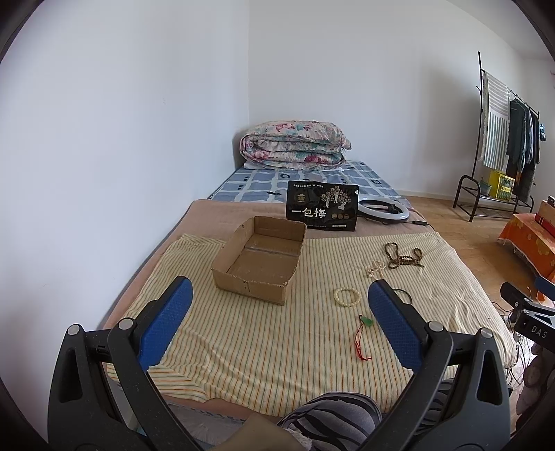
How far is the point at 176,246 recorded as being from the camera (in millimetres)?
587

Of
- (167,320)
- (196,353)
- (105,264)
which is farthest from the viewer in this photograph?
(105,264)

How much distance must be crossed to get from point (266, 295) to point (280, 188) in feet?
2.407

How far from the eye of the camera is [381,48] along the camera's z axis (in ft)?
4.278

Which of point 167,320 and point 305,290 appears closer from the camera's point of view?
point 167,320

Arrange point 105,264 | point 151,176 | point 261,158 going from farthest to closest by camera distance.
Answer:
1. point 261,158
2. point 151,176
3. point 105,264

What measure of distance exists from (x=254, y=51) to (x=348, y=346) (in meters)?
2.059

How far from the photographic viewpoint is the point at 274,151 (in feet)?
4.532

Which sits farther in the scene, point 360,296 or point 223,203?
point 223,203

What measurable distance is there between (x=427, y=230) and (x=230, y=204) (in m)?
0.805

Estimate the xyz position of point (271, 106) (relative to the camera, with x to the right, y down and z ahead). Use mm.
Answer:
(-58, -974, 1677)

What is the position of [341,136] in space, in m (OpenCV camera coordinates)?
(0.415, -0.538, 1.287)

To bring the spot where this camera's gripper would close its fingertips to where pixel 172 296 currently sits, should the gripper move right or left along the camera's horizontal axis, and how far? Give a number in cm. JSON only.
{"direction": "left", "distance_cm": 4.9}

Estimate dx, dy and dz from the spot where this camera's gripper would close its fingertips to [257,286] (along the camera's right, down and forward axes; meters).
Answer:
(-0.041, 0.097, 0.272)

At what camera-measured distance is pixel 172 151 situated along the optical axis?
65.9cm

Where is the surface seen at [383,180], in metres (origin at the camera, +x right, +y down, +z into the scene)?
(0.698, -0.250, 1.282)

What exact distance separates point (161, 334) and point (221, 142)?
47.45 inches

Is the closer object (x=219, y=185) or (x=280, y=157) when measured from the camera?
(x=219, y=185)

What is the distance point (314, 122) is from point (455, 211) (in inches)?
65.05

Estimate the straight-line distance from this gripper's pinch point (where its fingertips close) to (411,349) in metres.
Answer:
0.090

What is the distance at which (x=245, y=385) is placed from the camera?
0.260 meters

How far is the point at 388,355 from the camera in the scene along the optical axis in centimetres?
29.2

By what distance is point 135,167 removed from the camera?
47.2cm

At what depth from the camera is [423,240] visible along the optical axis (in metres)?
0.613

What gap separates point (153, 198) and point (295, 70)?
1616 mm

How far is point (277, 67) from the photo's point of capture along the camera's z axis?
1.508m

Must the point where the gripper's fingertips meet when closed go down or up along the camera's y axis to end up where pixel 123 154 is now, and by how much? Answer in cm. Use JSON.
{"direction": "up", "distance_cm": 19.6}
